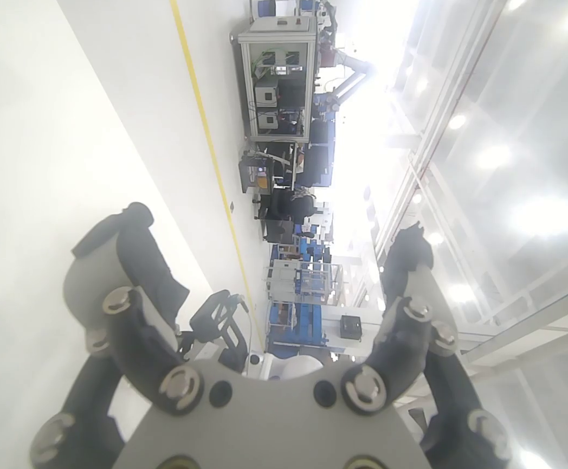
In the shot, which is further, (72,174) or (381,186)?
(381,186)

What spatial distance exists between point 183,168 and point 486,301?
5392 mm

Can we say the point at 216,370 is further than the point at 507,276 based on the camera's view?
No

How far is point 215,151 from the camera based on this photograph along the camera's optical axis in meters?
2.326

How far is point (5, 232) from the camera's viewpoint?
23.4 centimetres

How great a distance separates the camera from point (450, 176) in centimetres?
513.6

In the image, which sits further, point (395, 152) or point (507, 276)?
point (395, 152)

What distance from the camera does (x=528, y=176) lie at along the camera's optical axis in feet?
11.461

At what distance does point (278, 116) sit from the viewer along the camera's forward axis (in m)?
3.151

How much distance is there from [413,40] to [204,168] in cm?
678.6

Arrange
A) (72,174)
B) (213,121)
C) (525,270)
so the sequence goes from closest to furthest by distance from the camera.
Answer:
(72,174)
(213,121)
(525,270)

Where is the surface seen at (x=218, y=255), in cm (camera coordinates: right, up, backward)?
(-74.4, -22.2, -270.4)

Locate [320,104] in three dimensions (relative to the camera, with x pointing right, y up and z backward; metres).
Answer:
(0.539, 1.945, -3.507)

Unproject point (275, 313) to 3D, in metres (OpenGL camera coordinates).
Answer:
(-0.217, -1.887, -5.979)

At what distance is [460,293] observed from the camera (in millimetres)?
4949

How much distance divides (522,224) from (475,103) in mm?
2517

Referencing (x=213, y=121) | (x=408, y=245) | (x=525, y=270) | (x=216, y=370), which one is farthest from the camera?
(x=525, y=270)

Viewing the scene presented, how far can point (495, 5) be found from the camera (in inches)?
155.50

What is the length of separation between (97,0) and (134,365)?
156.4 cm

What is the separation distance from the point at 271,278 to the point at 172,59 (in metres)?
4.848

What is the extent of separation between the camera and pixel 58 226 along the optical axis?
11.21 inches

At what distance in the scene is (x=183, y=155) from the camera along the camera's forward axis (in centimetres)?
176.0

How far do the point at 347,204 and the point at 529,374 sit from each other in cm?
452.8
